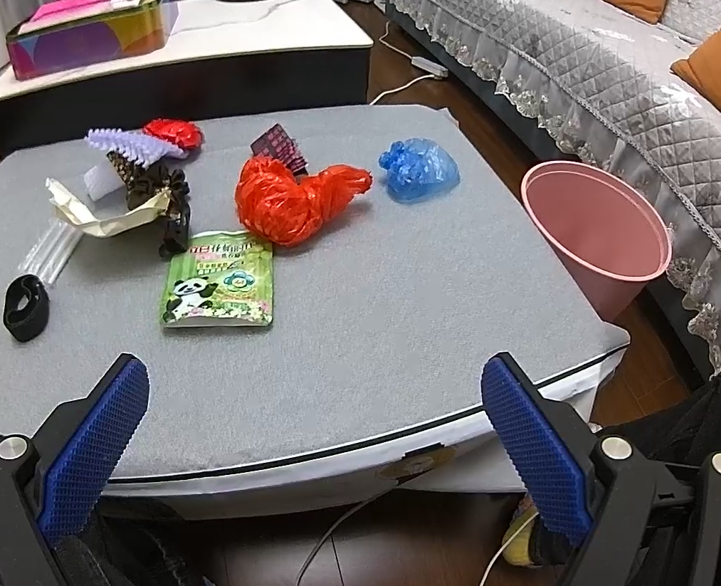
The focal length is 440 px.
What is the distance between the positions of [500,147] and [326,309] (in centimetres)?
97.3

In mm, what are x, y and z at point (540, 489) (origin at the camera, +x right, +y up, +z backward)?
(40, -44, -84)

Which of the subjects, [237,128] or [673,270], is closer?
[237,128]

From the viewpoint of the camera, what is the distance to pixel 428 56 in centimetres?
151.3

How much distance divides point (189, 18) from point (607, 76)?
2.627ft

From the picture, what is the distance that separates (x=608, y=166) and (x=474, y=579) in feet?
2.526

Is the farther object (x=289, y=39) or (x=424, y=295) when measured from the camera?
(x=289, y=39)

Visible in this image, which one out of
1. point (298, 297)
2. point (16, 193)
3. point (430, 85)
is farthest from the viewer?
point (430, 85)

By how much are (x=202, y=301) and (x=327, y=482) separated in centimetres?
17.3

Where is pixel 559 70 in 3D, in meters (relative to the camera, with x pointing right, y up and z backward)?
(0.464, 0.480, -0.827)

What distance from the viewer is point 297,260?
0.405 m

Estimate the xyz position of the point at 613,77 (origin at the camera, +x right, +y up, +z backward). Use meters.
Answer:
(0.515, 0.398, -0.685)

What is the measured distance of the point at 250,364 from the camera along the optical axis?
0.333 metres

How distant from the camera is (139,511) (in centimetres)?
28.0

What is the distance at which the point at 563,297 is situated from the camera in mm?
400

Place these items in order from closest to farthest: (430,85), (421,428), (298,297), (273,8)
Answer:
(421,428) < (298,297) < (273,8) < (430,85)

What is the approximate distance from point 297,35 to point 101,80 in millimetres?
285

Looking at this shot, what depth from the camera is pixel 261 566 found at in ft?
1.549

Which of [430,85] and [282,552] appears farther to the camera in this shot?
[430,85]

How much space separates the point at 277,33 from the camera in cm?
54.3

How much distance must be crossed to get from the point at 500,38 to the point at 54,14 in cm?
105.0

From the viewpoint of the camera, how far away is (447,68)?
137.2cm

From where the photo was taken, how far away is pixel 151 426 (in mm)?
289
